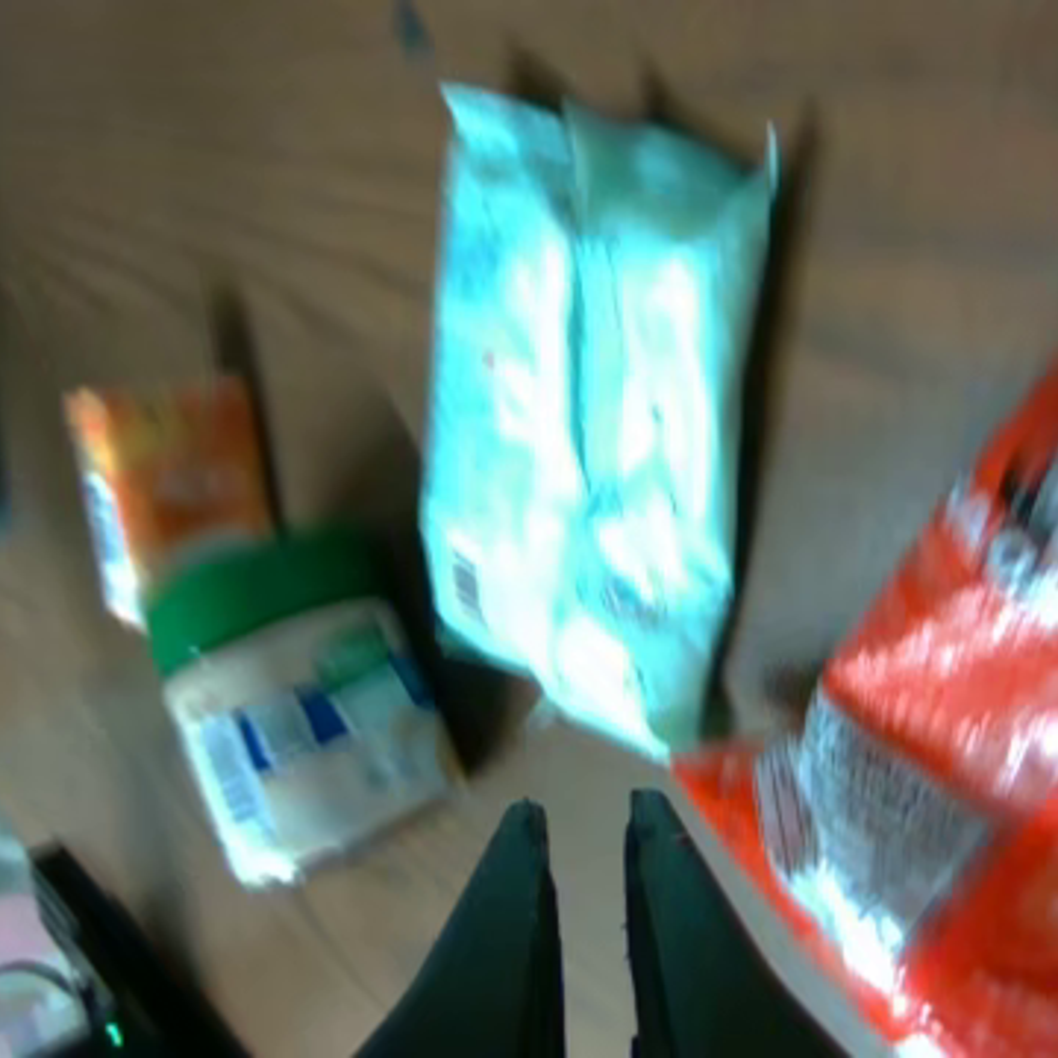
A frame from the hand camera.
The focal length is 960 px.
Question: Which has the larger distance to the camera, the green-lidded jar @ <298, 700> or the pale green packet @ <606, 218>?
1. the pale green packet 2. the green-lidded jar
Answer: 2

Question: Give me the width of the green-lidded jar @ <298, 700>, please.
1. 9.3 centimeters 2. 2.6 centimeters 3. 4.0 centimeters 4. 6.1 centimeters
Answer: 4

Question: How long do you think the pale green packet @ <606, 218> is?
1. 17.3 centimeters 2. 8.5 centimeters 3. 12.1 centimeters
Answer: 3

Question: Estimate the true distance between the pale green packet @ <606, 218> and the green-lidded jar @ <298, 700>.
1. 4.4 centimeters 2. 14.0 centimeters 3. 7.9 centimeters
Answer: 2

